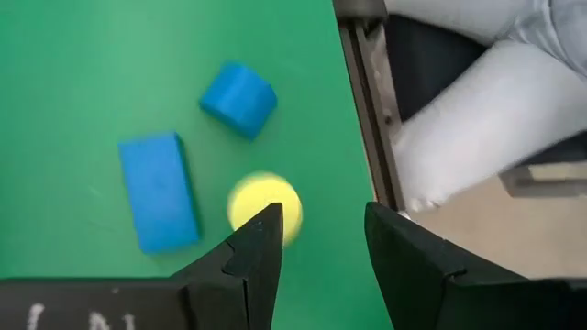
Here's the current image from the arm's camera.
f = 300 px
1. What left-right shift would put the TCP in line with the blue cube seen at 239,100? Report lengths in centimetres.
4.0 to the left
2. the depth at the blue cube seen at 239,100? Report lengths in centimetres.
15.7
